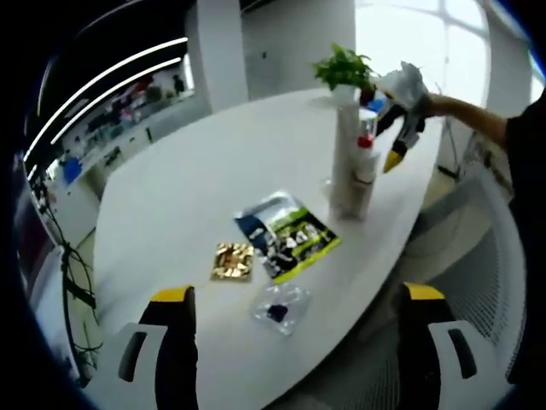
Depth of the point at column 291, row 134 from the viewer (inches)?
22.2 in

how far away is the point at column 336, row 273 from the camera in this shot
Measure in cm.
23.3 cm

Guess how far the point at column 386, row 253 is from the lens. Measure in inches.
9.7 in

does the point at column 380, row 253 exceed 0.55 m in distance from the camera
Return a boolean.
False

